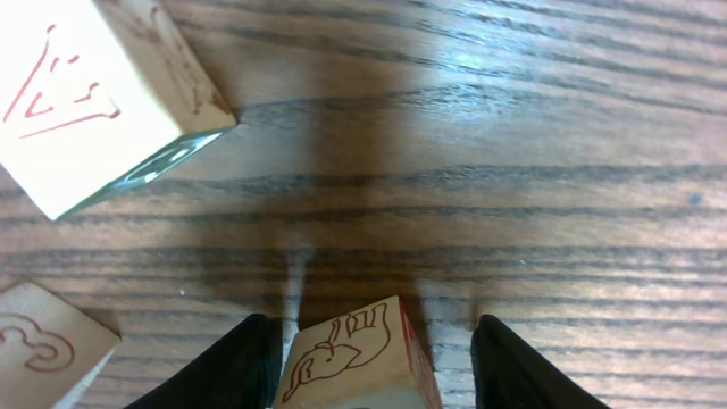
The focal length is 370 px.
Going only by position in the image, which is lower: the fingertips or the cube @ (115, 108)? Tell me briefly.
The fingertips are lower in the image.
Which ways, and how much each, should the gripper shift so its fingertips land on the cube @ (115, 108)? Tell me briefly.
I'd say 1.5 inches left, 2.4 inches up and 0.5 inches back.
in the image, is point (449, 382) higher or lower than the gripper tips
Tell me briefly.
Point (449, 382) is lower in the image.
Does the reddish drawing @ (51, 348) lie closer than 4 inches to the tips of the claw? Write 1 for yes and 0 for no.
1
